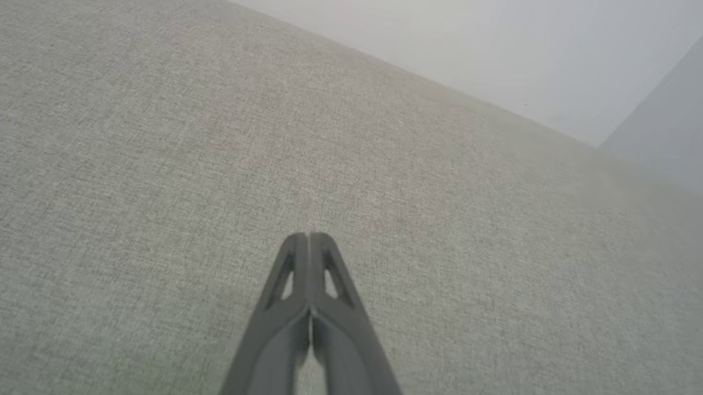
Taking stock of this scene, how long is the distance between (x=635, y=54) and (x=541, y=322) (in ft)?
2.009

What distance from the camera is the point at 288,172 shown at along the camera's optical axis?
0.782ft

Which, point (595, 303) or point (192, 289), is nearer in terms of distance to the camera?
point (192, 289)

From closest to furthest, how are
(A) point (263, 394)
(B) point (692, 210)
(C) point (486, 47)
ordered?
(A) point (263, 394) → (B) point (692, 210) → (C) point (486, 47)

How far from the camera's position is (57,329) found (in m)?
0.145

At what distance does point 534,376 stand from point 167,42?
0.320 metres

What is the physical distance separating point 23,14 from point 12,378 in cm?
26.1

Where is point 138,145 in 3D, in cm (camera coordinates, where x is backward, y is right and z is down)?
(-21.1, -11.7, -2.9)

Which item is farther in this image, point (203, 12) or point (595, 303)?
point (203, 12)

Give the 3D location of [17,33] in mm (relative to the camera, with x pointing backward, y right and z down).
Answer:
(-240, -222, -109)

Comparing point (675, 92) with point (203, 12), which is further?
point (675, 92)

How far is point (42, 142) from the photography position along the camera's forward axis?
7.48 inches

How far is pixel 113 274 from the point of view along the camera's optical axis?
0.165 metres

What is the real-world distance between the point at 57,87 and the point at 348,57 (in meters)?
0.263

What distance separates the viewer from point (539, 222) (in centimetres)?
30.0

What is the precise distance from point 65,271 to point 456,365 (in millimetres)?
179

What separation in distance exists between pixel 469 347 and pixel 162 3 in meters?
0.364

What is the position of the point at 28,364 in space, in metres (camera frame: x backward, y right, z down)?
(-0.135, -0.114, 0.060)

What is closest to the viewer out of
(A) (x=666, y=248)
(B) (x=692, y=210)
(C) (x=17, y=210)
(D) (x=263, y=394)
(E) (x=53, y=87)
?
(D) (x=263, y=394)

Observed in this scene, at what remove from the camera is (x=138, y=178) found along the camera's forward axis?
0.648 ft

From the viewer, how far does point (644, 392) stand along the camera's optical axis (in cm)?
23.6

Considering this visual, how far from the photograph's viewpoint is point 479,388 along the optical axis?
0.653 feet

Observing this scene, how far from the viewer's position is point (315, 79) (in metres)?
0.331
